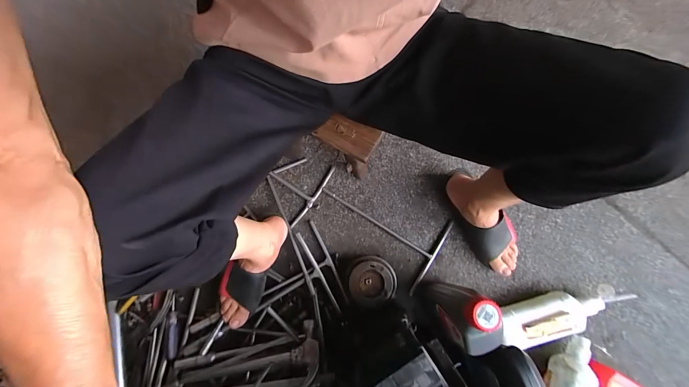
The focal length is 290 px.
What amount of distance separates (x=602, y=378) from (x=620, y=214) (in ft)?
1.172

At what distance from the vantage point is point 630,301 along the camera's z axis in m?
0.617

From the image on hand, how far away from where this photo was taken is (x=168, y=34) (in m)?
0.776

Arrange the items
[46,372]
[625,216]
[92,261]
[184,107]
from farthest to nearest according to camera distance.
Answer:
1. [625,216]
2. [184,107]
3. [92,261]
4. [46,372]

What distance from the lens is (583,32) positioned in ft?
2.446

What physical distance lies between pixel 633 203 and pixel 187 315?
1.032 meters

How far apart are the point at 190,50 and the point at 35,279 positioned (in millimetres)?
782

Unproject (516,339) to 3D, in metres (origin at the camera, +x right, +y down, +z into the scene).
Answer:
(0.333, 0.283, 0.565)

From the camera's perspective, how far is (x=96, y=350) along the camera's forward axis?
7.46 inches

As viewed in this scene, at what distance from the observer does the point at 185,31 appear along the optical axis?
0.784m

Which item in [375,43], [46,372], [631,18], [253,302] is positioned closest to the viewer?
[46,372]

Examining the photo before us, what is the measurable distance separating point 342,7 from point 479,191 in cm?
40.3

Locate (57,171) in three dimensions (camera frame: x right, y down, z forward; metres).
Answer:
(-0.197, -0.015, 0.200)

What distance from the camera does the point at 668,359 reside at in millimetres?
572

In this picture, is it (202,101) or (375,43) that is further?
(375,43)

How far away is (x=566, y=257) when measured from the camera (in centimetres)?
65.0

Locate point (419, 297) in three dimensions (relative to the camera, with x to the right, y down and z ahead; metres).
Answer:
(0.162, 0.226, 0.635)

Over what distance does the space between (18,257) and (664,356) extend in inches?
37.92

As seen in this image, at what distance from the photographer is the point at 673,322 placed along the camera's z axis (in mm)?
589

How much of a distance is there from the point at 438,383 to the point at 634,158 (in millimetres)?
339

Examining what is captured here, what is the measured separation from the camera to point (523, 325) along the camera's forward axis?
57.1cm

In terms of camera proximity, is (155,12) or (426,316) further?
(155,12)

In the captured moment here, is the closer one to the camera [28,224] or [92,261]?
[28,224]
